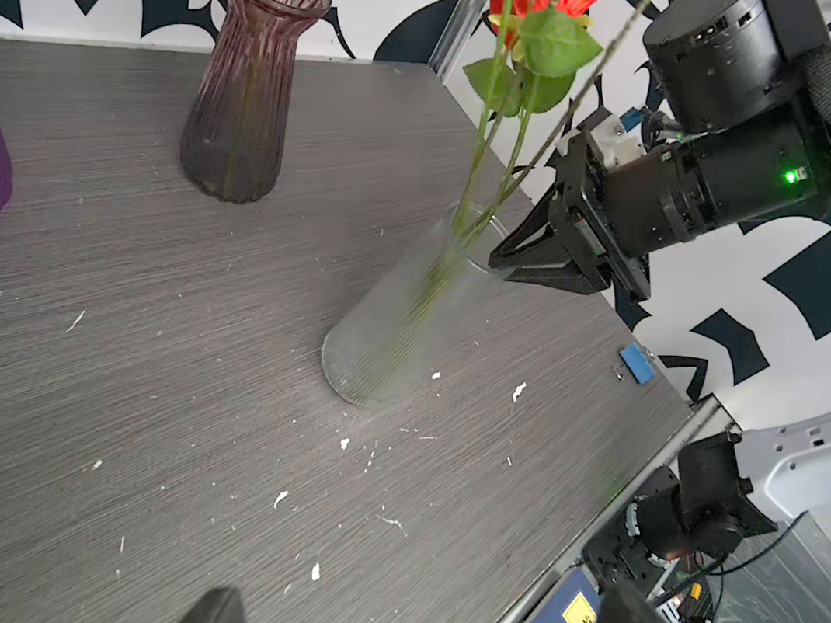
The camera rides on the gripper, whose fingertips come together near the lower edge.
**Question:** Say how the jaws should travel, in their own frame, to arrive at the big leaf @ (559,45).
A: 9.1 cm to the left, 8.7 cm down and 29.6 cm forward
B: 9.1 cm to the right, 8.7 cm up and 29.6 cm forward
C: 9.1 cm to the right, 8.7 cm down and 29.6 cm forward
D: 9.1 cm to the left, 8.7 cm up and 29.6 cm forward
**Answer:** B

